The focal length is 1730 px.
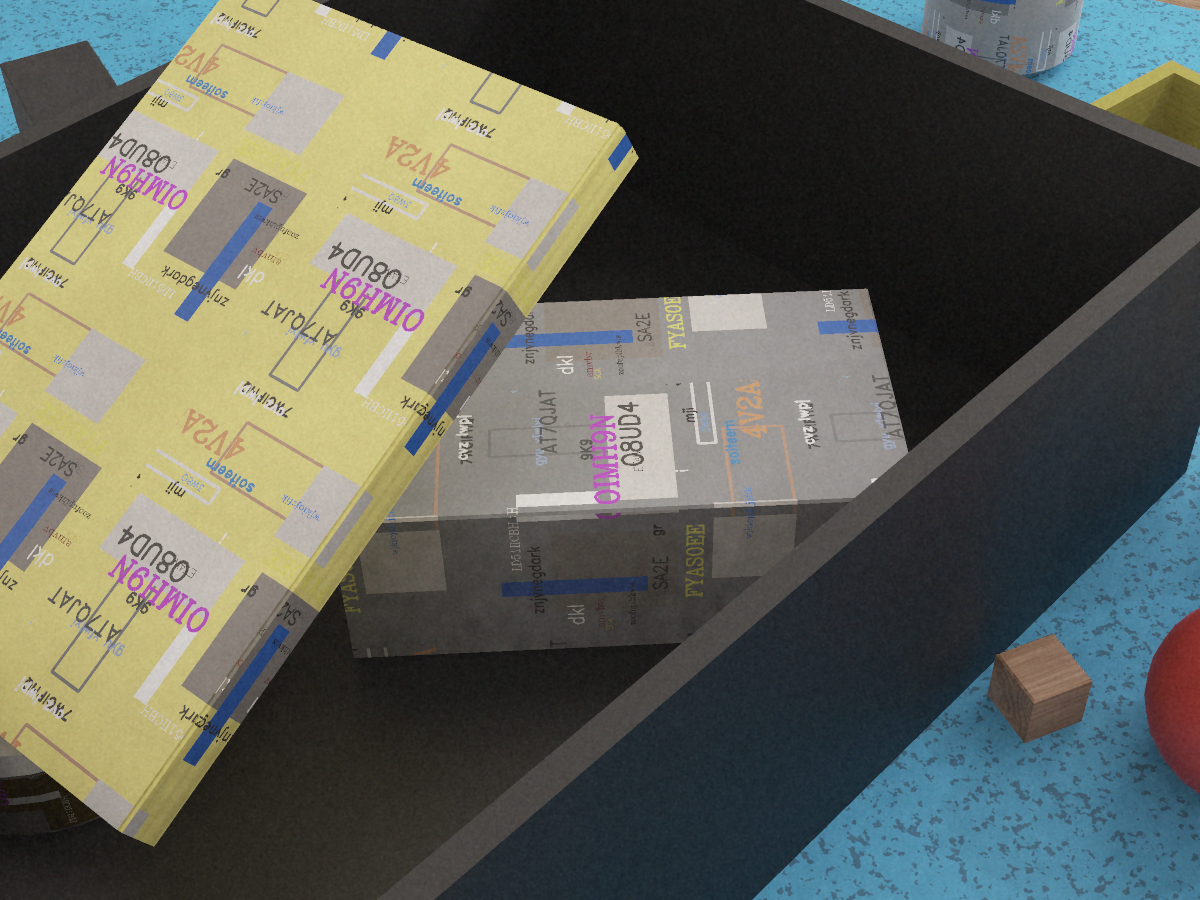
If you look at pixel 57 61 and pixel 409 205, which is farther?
pixel 57 61

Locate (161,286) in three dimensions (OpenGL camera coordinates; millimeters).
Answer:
(-124, 46, -487)

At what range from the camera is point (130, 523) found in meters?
0.454

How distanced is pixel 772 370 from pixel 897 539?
12.2cm

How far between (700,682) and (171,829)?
0.189m

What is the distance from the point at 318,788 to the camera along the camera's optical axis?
0.500 metres

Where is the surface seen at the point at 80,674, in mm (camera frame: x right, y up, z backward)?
(-132, -57, -439)

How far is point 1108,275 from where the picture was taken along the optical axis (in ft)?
1.834

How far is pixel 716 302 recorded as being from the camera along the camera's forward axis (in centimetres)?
56.2

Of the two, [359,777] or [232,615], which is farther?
[359,777]

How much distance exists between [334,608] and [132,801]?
140mm

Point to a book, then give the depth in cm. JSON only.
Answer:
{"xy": [251, 369], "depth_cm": 46.3}

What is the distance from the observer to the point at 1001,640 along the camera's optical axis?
20.76 inches

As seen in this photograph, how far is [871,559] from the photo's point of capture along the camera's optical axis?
1.379ft

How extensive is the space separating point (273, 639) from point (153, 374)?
9.0 cm

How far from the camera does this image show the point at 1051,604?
54.8 cm

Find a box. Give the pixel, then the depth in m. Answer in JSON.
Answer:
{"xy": [629, 473], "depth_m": 0.505}

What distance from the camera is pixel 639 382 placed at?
53.4 cm
